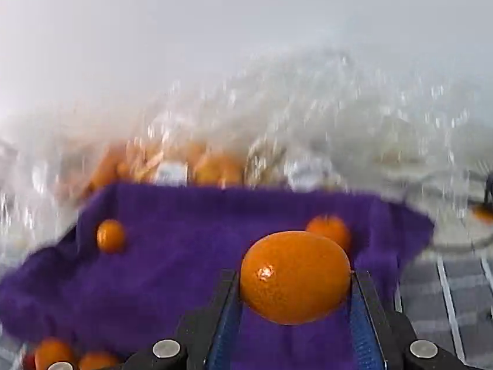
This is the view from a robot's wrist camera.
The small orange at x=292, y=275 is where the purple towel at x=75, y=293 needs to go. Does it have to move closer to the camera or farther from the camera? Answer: Closer.
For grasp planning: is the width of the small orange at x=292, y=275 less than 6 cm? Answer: Yep.
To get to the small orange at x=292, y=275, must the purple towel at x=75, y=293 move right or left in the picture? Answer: Right.
